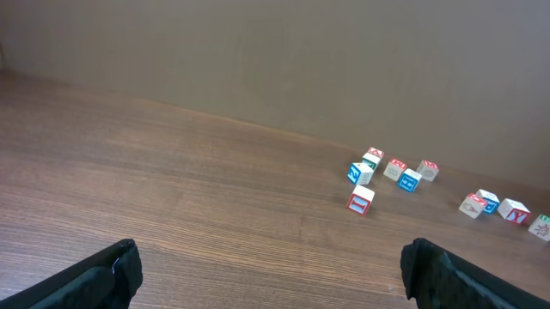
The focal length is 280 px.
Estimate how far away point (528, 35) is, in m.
0.527
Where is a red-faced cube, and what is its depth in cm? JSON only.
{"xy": [512, 209], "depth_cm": 50.7}
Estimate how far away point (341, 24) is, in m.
0.528
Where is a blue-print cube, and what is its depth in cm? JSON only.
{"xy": [490, 196], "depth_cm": 51.7}
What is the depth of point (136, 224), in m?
0.314
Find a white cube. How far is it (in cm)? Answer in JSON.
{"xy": [473, 206], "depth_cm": 49.3}
